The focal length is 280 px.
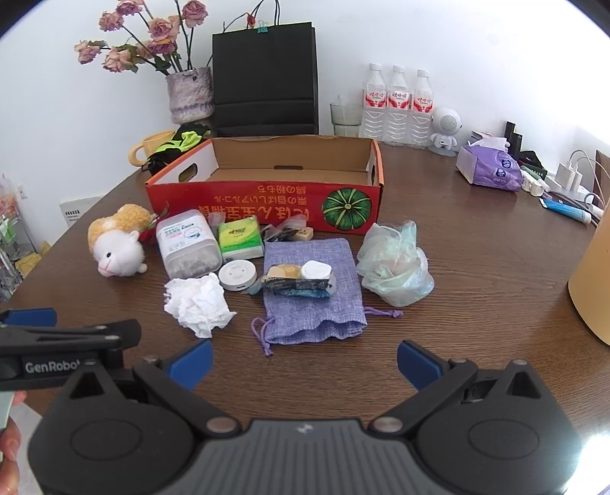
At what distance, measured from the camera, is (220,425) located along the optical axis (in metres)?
0.055

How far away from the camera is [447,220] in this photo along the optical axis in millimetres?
383

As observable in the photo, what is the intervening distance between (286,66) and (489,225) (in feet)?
1.766

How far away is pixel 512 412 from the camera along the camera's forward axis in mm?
50

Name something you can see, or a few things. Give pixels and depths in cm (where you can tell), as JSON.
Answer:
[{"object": "plush sheep", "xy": [116, 244], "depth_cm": 28.0}, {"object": "flower vase", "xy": [191, 95], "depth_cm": 56.8}, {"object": "clear swab container", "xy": [187, 244]}, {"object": "white round disc", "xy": [238, 276], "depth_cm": 28.6}, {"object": "snack packet", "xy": [294, 280], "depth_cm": 25.8}, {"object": "purple drawstring pouch", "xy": [312, 318], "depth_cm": 24.1}]

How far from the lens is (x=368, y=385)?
0.205m

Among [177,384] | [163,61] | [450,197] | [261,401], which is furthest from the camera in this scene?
[163,61]

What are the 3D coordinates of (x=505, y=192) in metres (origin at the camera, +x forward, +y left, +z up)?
(0.484, -0.429, 0.178)

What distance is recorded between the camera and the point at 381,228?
0.253 metres

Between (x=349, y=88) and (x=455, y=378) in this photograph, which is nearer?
(x=455, y=378)

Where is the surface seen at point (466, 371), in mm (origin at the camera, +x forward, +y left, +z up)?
(75, -50, -30)

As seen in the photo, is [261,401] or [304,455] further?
[261,401]

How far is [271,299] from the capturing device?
26.4 cm

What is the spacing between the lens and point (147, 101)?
26.70 inches

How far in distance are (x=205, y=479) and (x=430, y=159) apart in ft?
2.382

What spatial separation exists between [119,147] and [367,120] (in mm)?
848

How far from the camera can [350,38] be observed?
532 mm

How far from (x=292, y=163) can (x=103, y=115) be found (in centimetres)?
80.9
